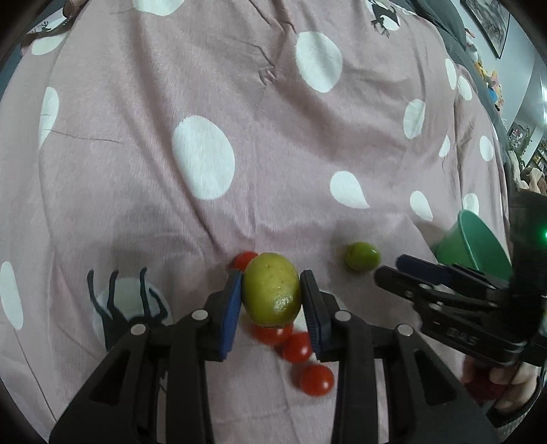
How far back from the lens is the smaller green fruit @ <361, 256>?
The smaller green fruit @ <361, 256> sits about 20.5 centimetres away.
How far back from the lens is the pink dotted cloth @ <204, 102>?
The pink dotted cloth @ <204, 102> sits about 15.7 centimetres away.
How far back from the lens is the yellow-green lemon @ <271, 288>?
The yellow-green lemon @ <271, 288> sits about 10.2 centimetres away.
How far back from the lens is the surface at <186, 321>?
The surface at <186, 321> sits about 7.3 centimetres away.
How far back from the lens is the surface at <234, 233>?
The surface at <234, 233> sits about 18.4 centimetres away.
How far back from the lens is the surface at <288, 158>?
The surface at <288, 158> sits about 22.8 centimetres away.
